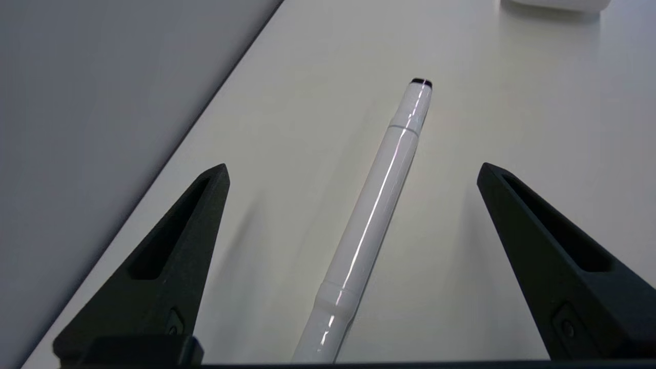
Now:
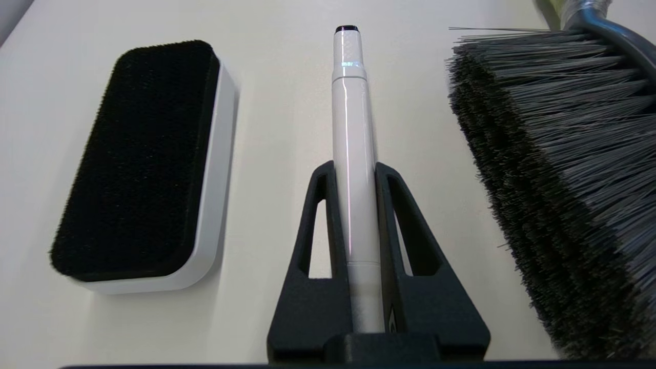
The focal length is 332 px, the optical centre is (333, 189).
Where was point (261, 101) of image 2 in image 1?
out of view
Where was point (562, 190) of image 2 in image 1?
out of view
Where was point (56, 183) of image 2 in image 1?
out of view
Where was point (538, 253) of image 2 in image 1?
out of view
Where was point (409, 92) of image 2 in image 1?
out of view
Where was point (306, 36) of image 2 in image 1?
out of view
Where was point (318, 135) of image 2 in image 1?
out of view
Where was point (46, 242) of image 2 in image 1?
out of view
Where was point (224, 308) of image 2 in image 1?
[603, 39]
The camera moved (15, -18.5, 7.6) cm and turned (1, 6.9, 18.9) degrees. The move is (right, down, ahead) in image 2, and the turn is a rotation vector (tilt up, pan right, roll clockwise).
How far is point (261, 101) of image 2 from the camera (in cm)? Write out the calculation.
In image 1: out of view, so can't triangulate
Estimated depth ≈ 19.7 cm
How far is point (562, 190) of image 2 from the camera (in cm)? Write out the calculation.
In image 1: out of view, so can't triangulate
Estimated depth ≈ 10.3 cm
